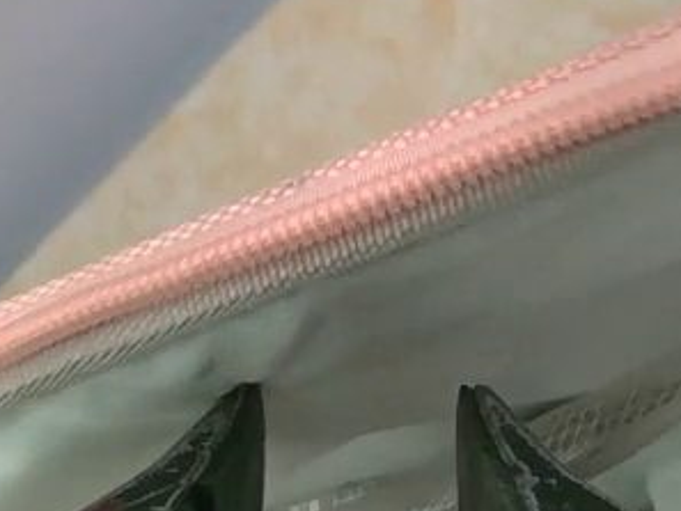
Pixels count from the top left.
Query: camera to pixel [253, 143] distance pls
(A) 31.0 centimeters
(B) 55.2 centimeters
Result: (B) 55.2 centimeters
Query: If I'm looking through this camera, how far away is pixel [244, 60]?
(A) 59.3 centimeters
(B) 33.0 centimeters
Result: (A) 59.3 centimeters
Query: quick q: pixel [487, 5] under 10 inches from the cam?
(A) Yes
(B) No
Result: (B) No
